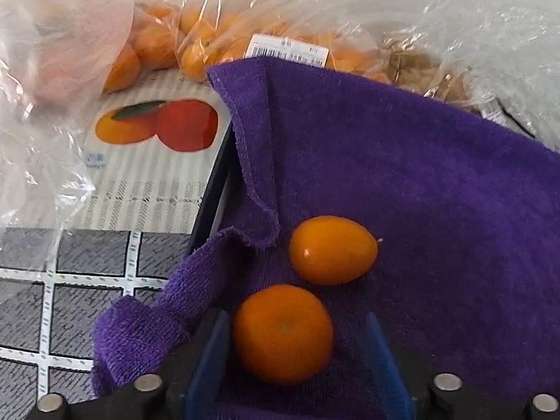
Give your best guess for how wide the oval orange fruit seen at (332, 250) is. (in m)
Best guess: 0.041 metres.
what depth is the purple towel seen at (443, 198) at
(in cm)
21.0 centimetres or so.
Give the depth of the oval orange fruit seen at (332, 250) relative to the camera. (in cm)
Close to 14.5 centimetres.
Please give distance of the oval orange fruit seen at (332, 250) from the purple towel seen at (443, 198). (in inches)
Estimated: 4.2 inches.
